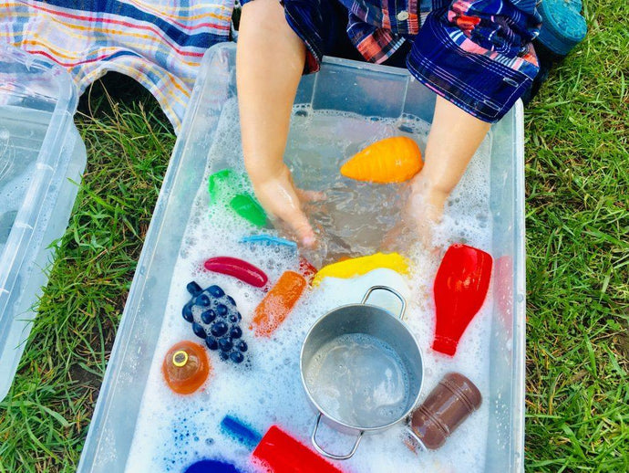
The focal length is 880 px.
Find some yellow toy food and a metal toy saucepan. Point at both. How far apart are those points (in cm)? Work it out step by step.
Yellow toy food: at (362, 266), depth ≈ 86.4 cm
Metal toy saucepan: at (345, 384), depth ≈ 82.0 cm
Difference across the image ≈ 11.1 cm
Depth difference = 86.4 - 82.0 = 4.4 cm
Distance = sqrt(difference across the image^2 + depth difference^2) = sqrt(11.1^2 + 4.4^2) = 11.9 cm
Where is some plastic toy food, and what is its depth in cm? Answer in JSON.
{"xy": [458, 293], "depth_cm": 85.6}
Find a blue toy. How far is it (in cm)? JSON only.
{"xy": [216, 321], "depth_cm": 82.7}
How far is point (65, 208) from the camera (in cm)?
96.0
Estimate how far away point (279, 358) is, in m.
0.85
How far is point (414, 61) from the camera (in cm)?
84.7
